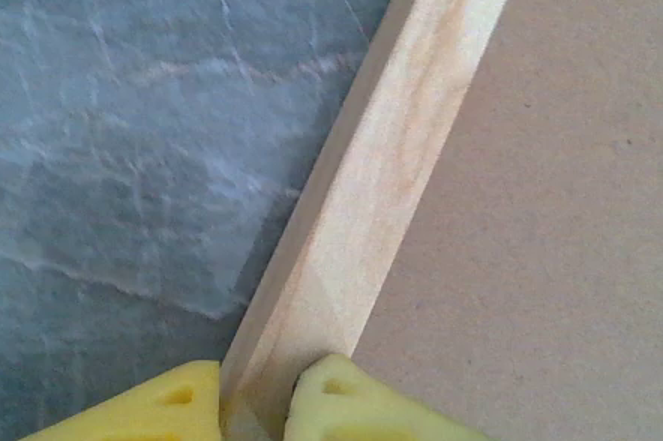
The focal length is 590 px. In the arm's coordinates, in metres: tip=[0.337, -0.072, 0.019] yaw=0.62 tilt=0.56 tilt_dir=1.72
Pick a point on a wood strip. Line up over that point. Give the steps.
Wood strip: pixel (323, 279)
Going straight down, the gripper lands at: (261, 393)
Error right in the picture: about 0.010 m
Error up in the picture: about 0.017 m
Picture right, in the arm's axes = (cos(yaw), sin(yaw)) = (cos(0.62), sin(0.62)) = (0.814, 0.581)
Picture up, in the arm's axes = (-sin(yaw), cos(yaw)) = (-0.581, 0.814)
Move = error right * picture right + error up * picture up = 0.010 * (0.814, 0.581) + 0.017 * (-0.581, 0.814) = (-0.002, 0.020) m
Goal = tip + move = (0.337, -0.072) + (-0.002, 0.020) = (0.335, -0.052) m
Distance to move = sqrt((-0.002)^2 + 0.020^2) = 0.02010 m
Already lined up (within 0.02 m)? 0.02010 >= 0.02, so no
